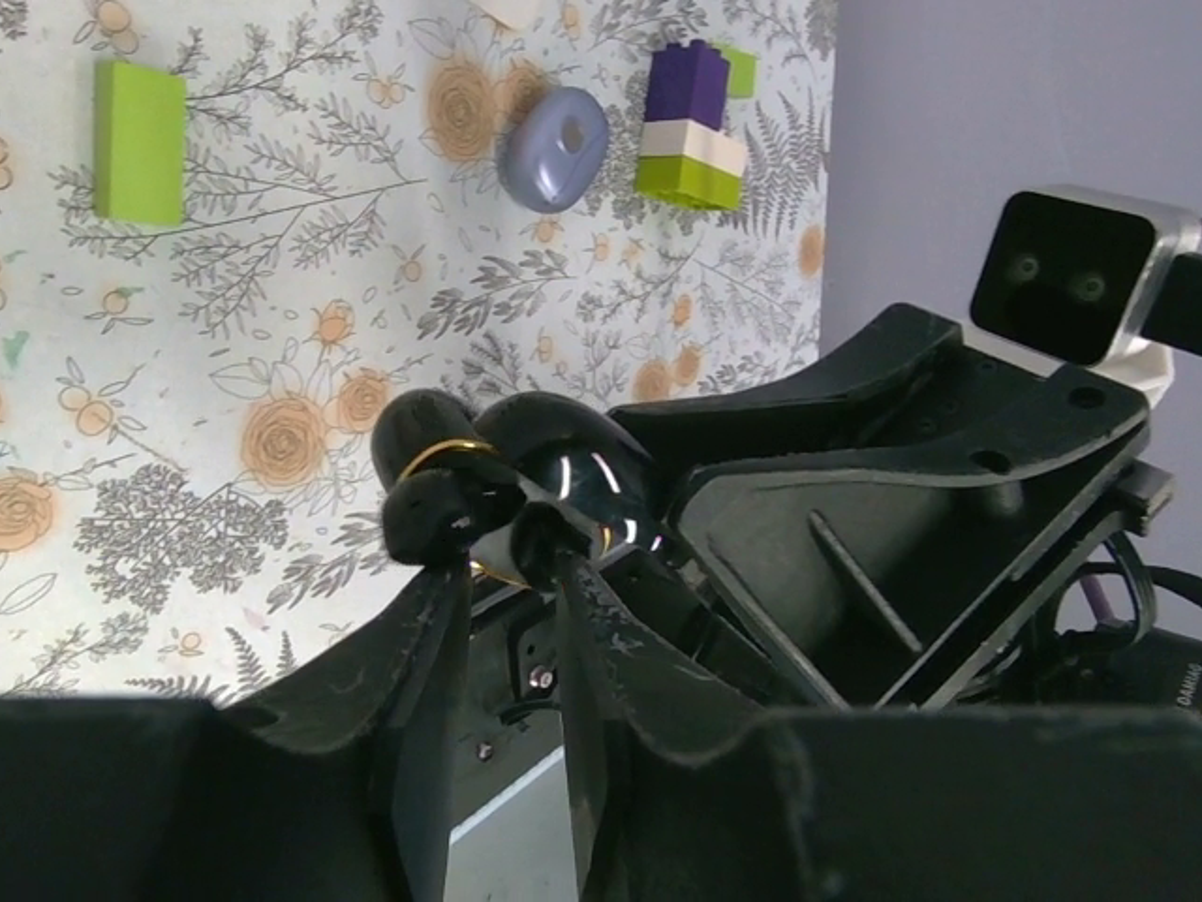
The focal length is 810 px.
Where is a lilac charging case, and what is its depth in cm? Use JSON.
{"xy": [553, 160], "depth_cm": 38.7}
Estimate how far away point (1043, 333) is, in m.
0.23
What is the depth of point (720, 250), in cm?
54.6
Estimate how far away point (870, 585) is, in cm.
17.3
